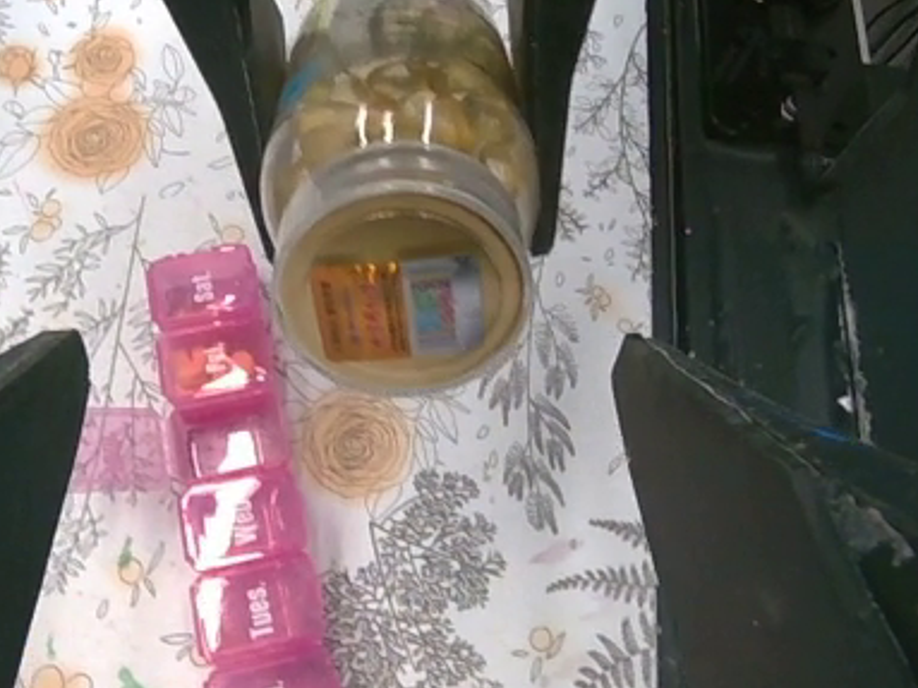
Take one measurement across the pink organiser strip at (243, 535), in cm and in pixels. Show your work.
Physical size ≈ 4.0 cm
Edge pixels: (183, 545), (306, 525)
Apparent size = √((306 - 183)² + (545 - 525)²) = 125 px
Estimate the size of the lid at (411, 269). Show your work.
Physical size ≈ 3.7 cm
Edge pixels: (276, 269), (526, 269)
Apparent size = 526 - 276 = 250 px
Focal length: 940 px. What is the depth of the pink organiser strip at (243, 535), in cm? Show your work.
Distance = focal length · physical size / apparent size = 940 · 4.0 / 125 = 30.1 cm
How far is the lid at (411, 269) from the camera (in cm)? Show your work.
Distance = focal length · physical size / apparent size = 940 · 3.7 / 250 = 13.9 cm
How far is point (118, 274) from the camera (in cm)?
37.0
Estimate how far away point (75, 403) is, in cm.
14.3
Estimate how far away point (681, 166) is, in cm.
39.6
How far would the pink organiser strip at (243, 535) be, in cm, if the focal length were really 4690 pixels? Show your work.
Distance = focal length · physical size / apparent size = 4690 · 4.0 / 125 = 150.1 cm
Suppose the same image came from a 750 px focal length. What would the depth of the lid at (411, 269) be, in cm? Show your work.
Distance = focal length · physical size / apparent size = 750 · 3.7 / 250 = 11.1 cm
